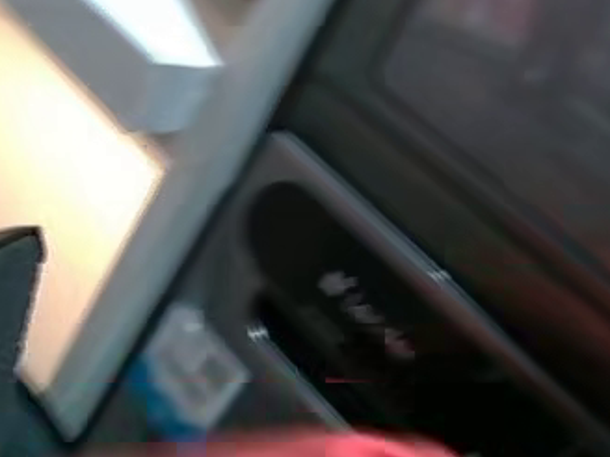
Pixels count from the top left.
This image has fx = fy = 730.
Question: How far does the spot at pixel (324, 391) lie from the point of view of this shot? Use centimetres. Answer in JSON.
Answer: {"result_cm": 33.4}

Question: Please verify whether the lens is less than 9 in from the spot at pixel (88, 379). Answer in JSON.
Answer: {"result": false}

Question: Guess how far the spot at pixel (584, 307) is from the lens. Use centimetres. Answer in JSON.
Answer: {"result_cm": 26.8}

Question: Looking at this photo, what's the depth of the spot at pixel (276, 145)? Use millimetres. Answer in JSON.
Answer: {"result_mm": 334}

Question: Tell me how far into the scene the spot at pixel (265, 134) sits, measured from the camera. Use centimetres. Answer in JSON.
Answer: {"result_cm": 33.7}

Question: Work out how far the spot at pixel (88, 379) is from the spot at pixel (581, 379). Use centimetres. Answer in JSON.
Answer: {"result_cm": 25.0}

